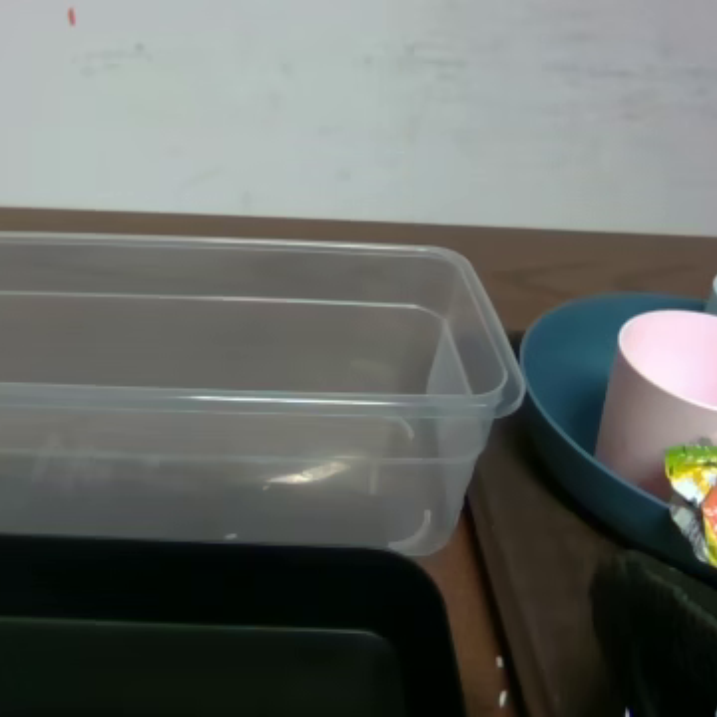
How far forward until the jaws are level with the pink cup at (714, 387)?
roughly 7.4 in
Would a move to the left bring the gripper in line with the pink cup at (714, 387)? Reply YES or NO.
NO
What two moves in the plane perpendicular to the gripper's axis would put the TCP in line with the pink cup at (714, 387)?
right 7.6 in and down 2.7 in
